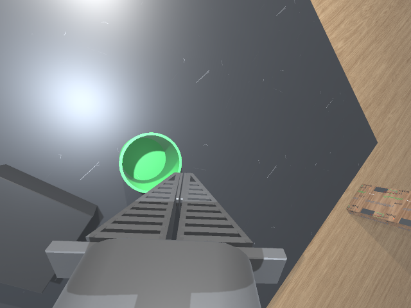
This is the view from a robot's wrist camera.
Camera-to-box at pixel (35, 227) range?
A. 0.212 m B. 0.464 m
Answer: A.
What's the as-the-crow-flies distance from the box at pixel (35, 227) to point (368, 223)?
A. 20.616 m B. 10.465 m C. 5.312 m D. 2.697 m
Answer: D.
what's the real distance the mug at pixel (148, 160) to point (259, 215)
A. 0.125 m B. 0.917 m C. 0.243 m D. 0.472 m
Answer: C.
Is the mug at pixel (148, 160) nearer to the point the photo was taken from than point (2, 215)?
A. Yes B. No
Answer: B.
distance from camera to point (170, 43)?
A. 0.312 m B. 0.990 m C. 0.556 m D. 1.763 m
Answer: A.
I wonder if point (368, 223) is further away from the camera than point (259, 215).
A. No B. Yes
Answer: B.
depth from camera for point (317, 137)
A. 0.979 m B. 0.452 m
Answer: B.
